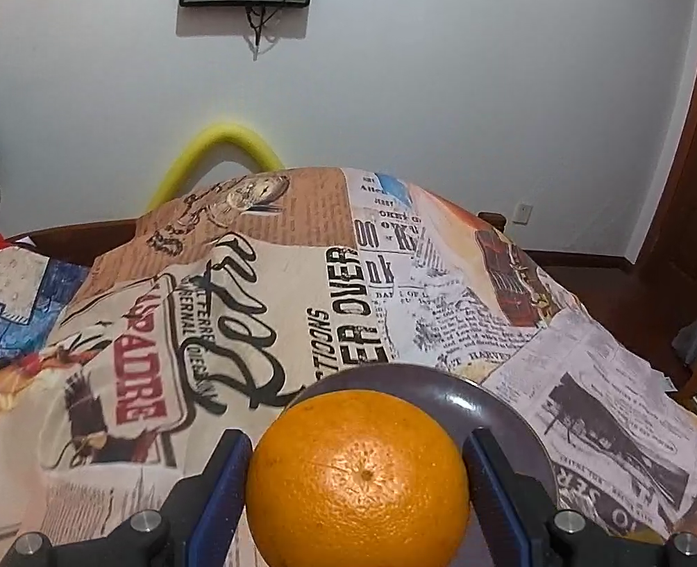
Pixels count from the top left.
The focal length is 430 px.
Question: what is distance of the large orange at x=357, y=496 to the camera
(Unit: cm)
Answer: 8.9

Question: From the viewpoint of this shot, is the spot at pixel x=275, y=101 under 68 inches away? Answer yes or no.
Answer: Yes

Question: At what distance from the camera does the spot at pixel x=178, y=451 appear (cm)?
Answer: 24.0

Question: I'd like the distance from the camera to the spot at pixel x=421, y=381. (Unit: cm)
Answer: 32.4

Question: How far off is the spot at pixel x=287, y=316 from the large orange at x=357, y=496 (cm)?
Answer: 33.7

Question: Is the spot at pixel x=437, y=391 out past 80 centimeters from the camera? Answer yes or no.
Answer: No

